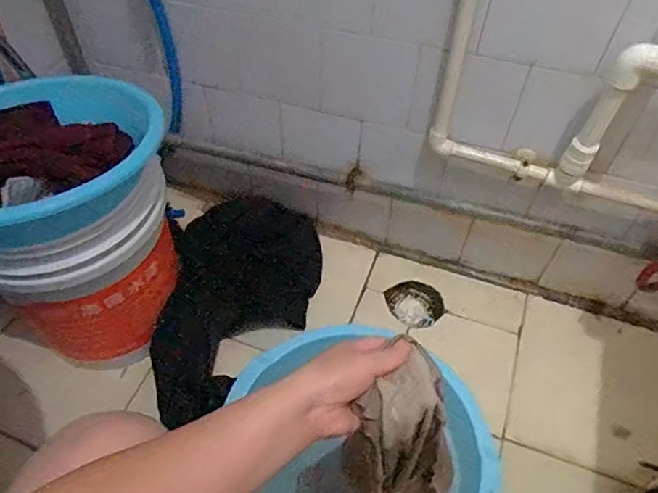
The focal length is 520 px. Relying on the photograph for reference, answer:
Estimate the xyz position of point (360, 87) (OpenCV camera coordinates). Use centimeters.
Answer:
(5.0, -25.4, 82.9)

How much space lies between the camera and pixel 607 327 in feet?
3.170

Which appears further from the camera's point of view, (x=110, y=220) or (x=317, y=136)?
(x=317, y=136)

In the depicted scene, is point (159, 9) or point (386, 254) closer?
point (159, 9)

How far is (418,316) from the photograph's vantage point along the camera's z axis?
39.90 inches

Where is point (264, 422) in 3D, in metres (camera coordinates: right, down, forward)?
(-0.048, 0.130, 0.380)

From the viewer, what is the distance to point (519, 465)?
827 millimetres

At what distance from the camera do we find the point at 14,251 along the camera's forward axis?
0.589 m

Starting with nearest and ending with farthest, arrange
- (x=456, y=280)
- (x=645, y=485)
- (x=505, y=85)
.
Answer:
(x=505, y=85) < (x=645, y=485) < (x=456, y=280)

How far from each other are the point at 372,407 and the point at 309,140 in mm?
602

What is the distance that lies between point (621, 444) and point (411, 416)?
597 millimetres

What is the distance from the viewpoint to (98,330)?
0.791 meters

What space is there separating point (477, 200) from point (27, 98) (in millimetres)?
747

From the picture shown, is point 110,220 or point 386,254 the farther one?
point 386,254

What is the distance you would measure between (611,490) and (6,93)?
1.073m

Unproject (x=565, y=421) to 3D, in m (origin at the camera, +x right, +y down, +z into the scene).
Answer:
(0.387, 0.287, 0.870)

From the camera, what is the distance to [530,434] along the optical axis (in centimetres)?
85.8

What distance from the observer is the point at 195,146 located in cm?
99.9

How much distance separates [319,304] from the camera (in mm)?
987

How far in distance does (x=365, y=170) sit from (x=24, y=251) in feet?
1.833

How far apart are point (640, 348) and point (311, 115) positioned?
70.7 cm

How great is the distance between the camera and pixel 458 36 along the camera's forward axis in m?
0.690

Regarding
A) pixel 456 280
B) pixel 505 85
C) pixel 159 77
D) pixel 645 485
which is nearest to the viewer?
pixel 505 85
